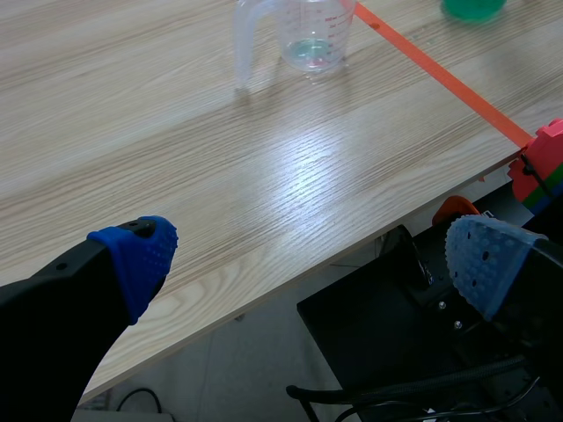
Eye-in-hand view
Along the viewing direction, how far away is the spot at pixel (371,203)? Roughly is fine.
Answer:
The camera sees the spot at pixel (371,203) at a depth of 30 cm.
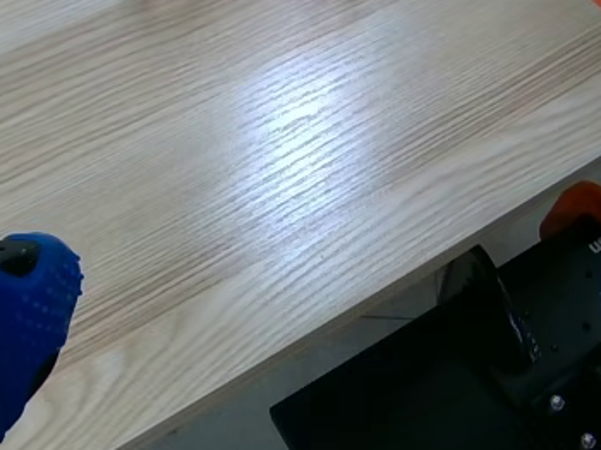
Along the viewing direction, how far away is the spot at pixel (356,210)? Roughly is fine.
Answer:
The camera sees the spot at pixel (356,210) at a depth of 28 cm.
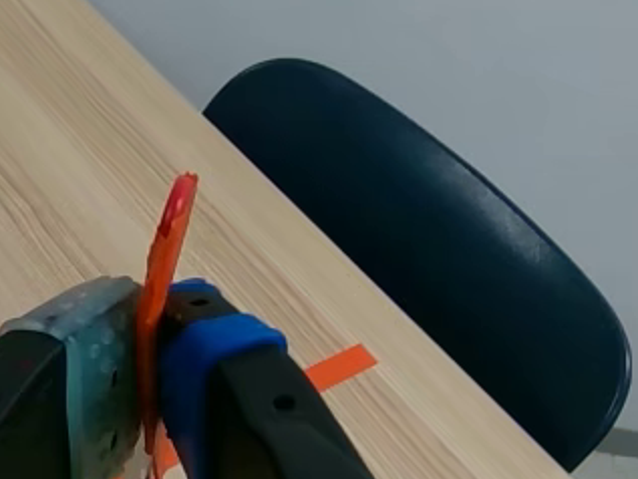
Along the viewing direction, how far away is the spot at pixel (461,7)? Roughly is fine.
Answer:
The camera sees the spot at pixel (461,7) at a depth of 102 cm.
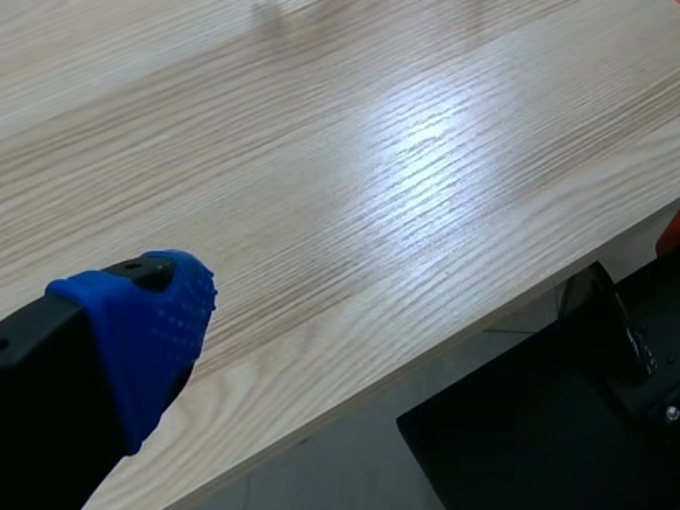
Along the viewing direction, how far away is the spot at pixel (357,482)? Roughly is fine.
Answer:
The camera sees the spot at pixel (357,482) at a depth of 93 cm.
